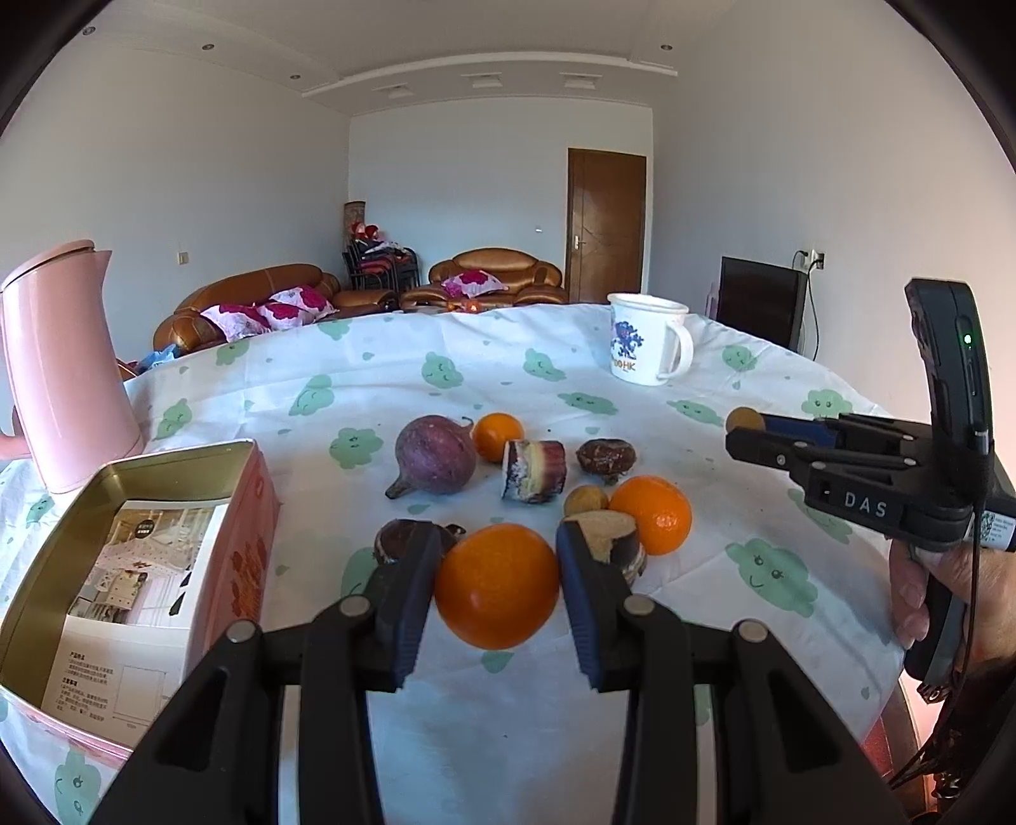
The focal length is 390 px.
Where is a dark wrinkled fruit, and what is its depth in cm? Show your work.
Location: (608, 459)
Edges: (584, 443), (628, 470)
Apparent size = sqrt((628 - 584)^2 + (470 - 443)^2) = 52 px
Real size ≈ 3.5 cm
Depth = focal length * real size / apparent size = 390 * 3.5 / 52 = 26.2 cm
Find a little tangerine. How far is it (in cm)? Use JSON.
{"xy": [495, 588], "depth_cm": 9.6}
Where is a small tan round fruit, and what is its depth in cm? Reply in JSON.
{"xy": [587, 497], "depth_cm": 20.7}
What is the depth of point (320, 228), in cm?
344.2
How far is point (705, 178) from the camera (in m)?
2.22
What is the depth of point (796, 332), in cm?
112.4
